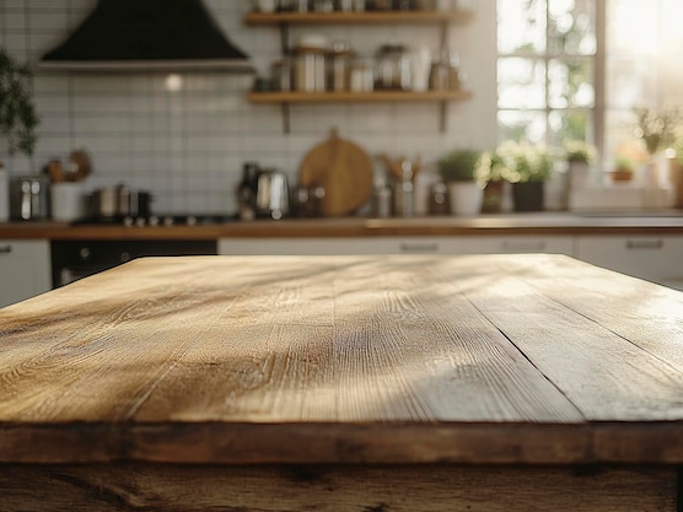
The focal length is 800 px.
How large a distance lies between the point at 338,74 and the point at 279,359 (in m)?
2.90

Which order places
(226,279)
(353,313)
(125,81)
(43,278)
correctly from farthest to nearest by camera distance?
(125,81) → (43,278) → (226,279) → (353,313)

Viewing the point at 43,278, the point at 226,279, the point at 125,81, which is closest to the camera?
the point at 226,279

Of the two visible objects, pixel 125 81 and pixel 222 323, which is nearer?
pixel 222 323

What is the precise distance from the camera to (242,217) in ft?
11.9

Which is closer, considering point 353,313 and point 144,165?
point 353,313

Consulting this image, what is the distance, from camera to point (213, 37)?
3.47 metres

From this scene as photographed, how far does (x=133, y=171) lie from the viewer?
12.9 ft

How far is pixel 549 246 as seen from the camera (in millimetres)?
3218

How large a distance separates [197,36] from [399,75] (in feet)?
3.05

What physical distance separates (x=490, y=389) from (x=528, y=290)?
2.40 ft

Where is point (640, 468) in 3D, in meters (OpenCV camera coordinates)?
(0.28, 0.20, 0.76)

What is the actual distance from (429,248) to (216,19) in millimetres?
1575

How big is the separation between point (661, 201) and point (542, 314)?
116 inches

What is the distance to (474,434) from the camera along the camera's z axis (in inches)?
27.5

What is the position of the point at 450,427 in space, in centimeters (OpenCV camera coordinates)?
(10, 15, 70)

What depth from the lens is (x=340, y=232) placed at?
3.22 m

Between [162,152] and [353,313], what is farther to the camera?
[162,152]

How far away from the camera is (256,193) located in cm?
379

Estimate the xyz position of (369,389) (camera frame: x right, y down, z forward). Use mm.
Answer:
(28, 136, 813)

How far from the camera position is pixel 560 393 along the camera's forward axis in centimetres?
79

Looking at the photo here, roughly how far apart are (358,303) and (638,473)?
68 centimetres

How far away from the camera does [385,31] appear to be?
152 inches
